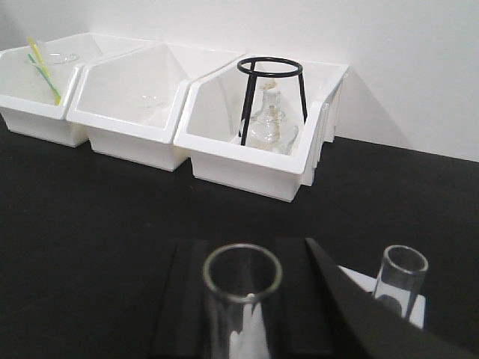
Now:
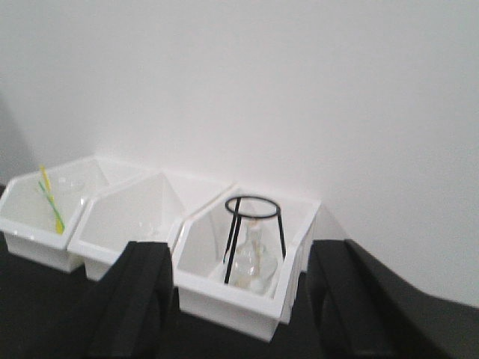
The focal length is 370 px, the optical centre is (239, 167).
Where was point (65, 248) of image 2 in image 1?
[63, 118]
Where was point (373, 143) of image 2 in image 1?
out of view
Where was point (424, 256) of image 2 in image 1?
[465, 118]
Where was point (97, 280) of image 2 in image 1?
[104, 153]
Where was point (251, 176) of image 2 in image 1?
[266, 38]
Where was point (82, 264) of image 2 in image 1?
[86, 138]
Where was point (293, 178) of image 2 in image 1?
[315, 37]
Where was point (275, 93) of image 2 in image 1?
out of view
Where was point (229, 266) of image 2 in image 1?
[244, 130]
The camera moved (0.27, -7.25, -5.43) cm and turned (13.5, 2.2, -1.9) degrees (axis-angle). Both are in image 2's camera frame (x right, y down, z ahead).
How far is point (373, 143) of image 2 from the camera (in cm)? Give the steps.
Match in image 1: out of view, so can't triangulate
Estimated depth ~ 56.7 cm
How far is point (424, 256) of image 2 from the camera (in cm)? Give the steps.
Match in image 1: (465, 118)
Lens distortion: small
Corrected for the turn = (465, 118) rotated by (-13.5, -2.2, 1.9) degrees = (446, 213)
Parallax in y = 213 - 256 = -43 px
Pixels from centre = 213 - 167 = 46 px
Depth = (focal length * move down - pixels from centre * move ahead) / parallax = (370 * (-7.25) - 46 * (-5.43)) / (-43) = (-2682.5 - (-249.78)) / (-43) = -2432.72 / (-43) = 56.6 cm
